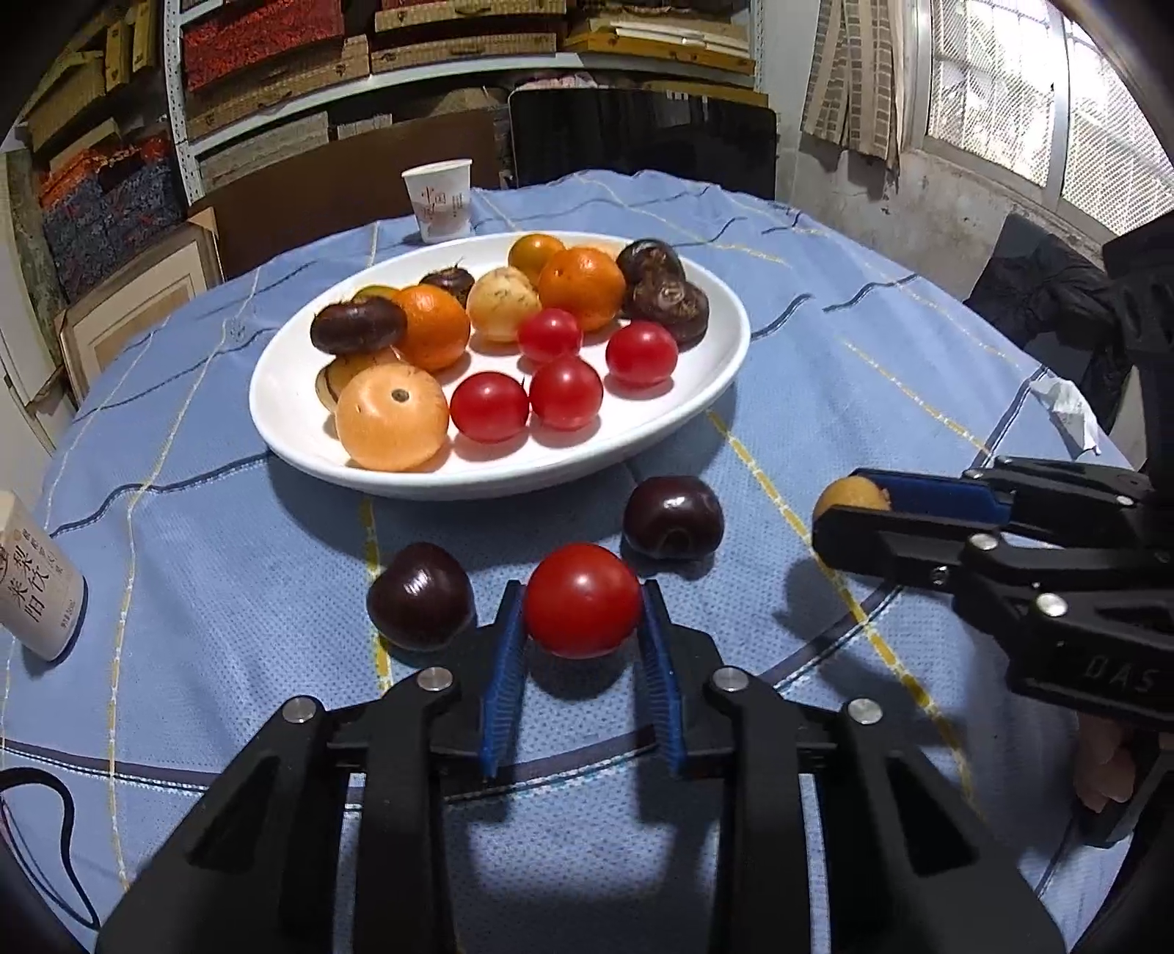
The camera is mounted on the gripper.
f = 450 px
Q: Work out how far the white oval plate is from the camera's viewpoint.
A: 6.9 inches.
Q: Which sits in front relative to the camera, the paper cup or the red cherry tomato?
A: The red cherry tomato.
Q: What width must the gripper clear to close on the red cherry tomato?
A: 1.2 inches.
